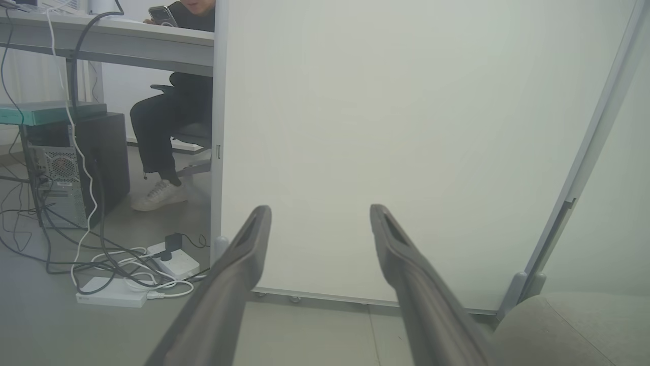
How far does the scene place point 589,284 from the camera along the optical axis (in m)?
0.826

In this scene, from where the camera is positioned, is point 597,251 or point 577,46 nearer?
point 577,46

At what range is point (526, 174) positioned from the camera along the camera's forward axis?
2.230 ft

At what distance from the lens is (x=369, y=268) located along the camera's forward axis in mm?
766

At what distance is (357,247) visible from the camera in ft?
2.424

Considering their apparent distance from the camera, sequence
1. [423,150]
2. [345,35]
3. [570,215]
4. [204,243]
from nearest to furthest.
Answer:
[345,35]
[423,150]
[570,215]
[204,243]

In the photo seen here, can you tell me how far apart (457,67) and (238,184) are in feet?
2.024

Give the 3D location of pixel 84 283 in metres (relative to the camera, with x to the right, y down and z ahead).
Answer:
(-0.773, 0.287, 0.748)

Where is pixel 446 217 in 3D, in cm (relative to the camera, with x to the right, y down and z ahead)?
(34.8, 6.7, 71.7)

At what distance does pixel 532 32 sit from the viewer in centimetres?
55.2

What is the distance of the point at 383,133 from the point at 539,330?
0.536m

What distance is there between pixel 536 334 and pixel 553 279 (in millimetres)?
485

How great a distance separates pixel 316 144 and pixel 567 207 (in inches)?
30.66

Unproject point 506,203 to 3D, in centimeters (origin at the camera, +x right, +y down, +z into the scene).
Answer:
(52.4, 2.8, 70.9)

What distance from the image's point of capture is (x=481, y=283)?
0.806m

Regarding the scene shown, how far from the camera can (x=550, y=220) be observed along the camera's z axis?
0.736m

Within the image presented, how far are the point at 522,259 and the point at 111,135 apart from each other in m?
1.829

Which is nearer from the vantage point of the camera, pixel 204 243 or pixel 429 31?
pixel 429 31

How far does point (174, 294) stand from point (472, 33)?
1110 mm

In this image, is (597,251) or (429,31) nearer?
(429,31)

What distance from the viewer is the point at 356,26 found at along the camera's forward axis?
54.3cm

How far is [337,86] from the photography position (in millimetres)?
586

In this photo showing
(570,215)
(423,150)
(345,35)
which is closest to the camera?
(345,35)
